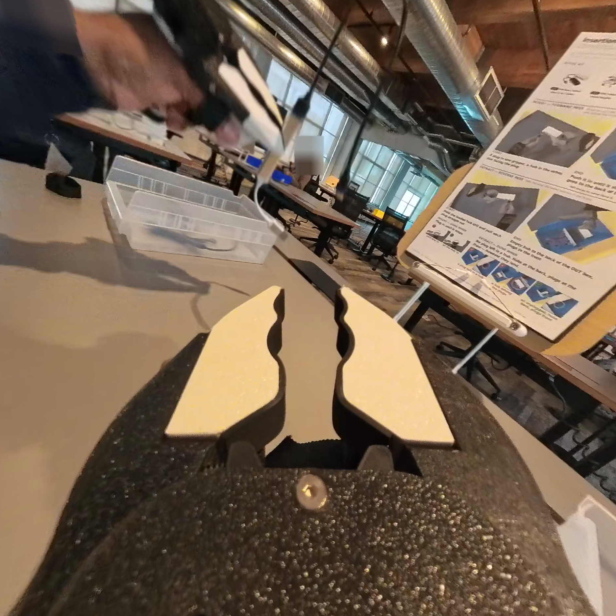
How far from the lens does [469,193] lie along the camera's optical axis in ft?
1.620

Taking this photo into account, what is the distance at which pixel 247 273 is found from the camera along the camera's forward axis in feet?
1.819

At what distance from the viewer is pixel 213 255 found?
539 mm

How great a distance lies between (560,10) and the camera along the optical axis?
2.420 meters

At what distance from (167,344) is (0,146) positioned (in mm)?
2113

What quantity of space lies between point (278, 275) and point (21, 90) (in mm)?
439

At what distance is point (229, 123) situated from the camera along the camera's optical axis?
10.31 inches

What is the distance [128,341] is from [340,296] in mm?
271

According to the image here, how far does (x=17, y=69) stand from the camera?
20.8 cm

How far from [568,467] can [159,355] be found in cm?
64.2

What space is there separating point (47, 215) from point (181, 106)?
348 mm

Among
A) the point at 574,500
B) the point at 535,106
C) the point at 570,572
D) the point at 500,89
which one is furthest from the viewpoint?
the point at 500,89

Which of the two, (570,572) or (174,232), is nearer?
(570,572)

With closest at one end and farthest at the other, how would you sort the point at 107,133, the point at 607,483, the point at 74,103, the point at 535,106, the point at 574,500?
1. the point at 74,103
2. the point at 574,500
3. the point at 535,106
4. the point at 107,133
5. the point at 607,483

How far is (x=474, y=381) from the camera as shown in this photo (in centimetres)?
245.0

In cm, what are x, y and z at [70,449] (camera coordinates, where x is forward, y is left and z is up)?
(19.0, 17.0, -10.1)

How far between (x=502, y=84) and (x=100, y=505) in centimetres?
568.5

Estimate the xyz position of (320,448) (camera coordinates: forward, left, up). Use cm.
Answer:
(26.6, -1.3, -14.1)

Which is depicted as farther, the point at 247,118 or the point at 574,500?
the point at 574,500

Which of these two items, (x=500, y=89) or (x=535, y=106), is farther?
(x=500, y=89)

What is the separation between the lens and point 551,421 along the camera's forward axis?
2.424 metres

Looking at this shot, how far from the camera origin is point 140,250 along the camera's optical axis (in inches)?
17.96

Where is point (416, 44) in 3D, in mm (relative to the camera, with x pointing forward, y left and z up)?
(2950, -1211, 2952)
